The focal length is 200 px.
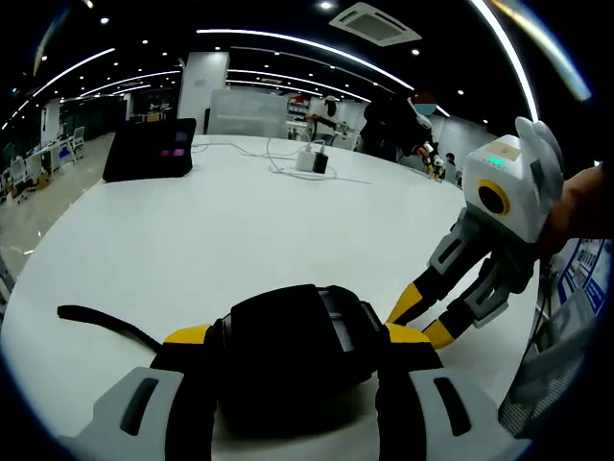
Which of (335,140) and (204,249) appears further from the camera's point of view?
(335,140)

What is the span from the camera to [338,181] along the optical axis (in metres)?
0.510

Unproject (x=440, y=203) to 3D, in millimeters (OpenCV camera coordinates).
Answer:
(523, -117, 641)

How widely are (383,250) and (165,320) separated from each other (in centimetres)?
28.0

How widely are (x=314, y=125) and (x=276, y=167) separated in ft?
8.230

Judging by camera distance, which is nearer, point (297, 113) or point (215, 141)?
point (215, 141)

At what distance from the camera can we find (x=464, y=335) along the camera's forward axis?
0.160 metres

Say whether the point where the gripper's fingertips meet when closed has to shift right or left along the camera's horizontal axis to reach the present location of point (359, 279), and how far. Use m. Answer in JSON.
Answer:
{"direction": "right", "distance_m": 0.059}

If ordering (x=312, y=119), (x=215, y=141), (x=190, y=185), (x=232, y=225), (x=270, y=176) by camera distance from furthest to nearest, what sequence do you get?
(x=312, y=119) → (x=215, y=141) → (x=270, y=176) → (x=190, y=185) → (x=232, y=225)

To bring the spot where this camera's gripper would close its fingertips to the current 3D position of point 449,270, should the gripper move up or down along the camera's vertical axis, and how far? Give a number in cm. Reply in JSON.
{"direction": "up", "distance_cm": 2.9}

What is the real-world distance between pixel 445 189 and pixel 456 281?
1.186 m

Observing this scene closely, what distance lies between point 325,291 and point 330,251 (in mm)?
171

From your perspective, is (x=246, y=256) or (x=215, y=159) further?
(x=215, y=159)

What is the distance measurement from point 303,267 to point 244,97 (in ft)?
3.572

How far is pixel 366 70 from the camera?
367.9 centimetres

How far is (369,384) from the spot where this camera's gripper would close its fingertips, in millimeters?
73

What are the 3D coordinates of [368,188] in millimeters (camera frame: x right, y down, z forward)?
(180, -124, 530)

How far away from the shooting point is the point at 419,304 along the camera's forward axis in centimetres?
14.4

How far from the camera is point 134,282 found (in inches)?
5.56

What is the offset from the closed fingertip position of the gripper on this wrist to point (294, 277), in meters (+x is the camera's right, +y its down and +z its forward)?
(-0.013, -0.015, 0.088)

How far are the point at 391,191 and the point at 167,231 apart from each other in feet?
1.903

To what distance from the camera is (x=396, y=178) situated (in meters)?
0.781

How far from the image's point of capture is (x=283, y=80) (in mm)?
4682

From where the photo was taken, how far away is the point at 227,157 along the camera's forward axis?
535 millimetres

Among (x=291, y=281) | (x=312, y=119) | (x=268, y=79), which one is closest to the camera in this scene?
(x=291, y=281)

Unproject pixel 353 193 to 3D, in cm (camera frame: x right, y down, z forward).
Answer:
(11.7, -9.5, 46.2)

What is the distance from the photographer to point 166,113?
10.858 feet
